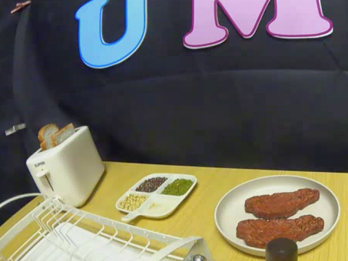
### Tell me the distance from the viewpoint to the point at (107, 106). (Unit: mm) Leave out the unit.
794

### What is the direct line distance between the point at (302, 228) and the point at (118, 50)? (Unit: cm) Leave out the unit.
69.3

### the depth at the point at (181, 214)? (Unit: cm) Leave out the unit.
43.1

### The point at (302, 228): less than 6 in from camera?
No

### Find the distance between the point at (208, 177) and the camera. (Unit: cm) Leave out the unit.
54.3

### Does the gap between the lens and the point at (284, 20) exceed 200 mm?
Yes

